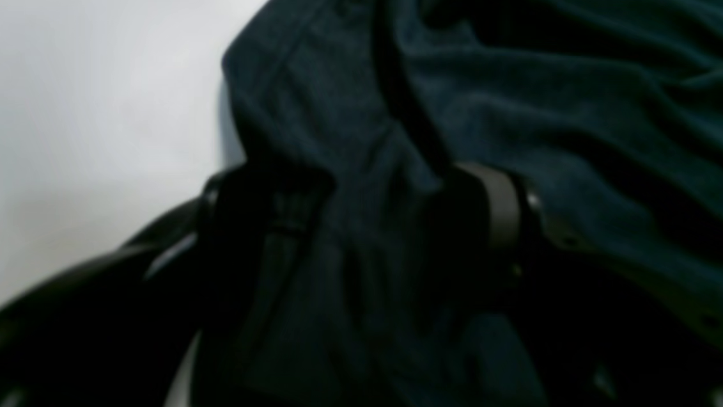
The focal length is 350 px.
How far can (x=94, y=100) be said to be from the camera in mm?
111

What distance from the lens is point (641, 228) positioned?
0.124 metres

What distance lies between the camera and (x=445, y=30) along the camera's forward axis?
13.5cm

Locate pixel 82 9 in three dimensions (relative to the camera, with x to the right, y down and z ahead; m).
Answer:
(-0.096, -0.067, 0.118)

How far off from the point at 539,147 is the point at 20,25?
18.2 centimetres

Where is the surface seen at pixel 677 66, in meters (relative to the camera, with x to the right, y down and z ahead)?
(0.127, -0.055, 0.139)

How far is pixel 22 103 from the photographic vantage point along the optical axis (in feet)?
0.347

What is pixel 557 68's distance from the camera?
0.132 m

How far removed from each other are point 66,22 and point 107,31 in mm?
13

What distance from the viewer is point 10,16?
112 mm

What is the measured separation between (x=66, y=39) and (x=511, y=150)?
15.6 centimetres

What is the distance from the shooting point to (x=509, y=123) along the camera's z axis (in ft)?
0.415

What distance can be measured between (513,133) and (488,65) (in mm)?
27

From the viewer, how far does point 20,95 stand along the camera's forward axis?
4.18 inches

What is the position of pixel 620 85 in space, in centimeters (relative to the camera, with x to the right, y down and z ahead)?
(9.9, -4.5, 13.2)

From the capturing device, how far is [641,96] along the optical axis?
0.431ft

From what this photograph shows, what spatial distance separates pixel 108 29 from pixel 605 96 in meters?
0.181

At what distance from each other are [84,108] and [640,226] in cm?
19.2
